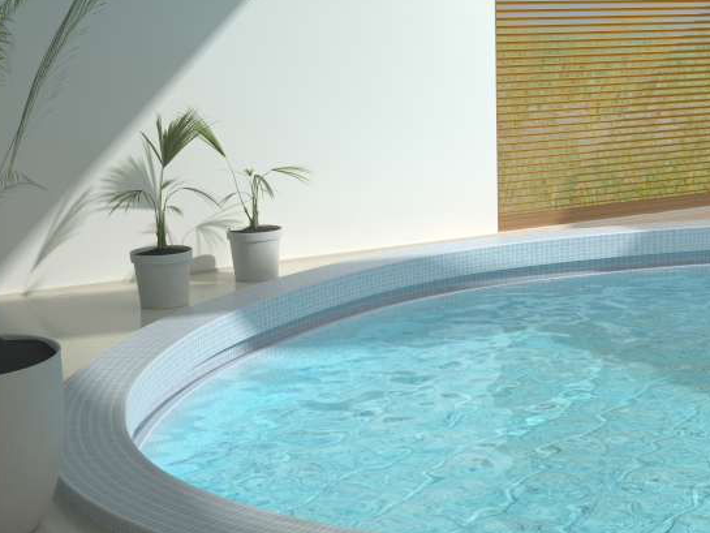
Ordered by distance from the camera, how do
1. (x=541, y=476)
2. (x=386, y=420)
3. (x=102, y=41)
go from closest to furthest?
1. (x=541, y=476)
2. (x=386, y=420)
3. (x=102, y=41)

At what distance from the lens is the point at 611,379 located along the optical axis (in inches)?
259

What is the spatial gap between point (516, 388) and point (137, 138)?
362cm

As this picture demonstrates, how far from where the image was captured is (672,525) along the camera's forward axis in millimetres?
4568

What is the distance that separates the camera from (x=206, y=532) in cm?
389

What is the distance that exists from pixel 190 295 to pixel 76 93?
1660 mm

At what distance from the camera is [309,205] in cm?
923

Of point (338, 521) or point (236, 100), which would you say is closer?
point (338, 521)

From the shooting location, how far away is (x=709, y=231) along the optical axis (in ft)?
31.8

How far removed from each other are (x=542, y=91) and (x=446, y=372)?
11088mm

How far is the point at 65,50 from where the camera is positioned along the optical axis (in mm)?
8214

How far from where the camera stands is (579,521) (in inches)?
183

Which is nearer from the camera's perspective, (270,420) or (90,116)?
(270,420)

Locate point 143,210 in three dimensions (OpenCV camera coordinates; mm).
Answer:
(-1559, -413, 8632)

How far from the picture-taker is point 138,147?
336 inches

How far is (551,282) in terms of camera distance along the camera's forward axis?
9.32 m

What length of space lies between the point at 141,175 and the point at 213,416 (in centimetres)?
290

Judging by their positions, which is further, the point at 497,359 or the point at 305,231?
the point at 305,231

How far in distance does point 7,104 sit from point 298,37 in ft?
7.40

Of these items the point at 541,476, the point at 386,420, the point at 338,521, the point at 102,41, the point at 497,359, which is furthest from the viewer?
the point at 102,41

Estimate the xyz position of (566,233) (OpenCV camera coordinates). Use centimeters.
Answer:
(176, -27, 957)

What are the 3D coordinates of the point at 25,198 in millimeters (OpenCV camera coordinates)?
(-2314, -475, 8238)

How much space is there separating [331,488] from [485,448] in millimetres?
844
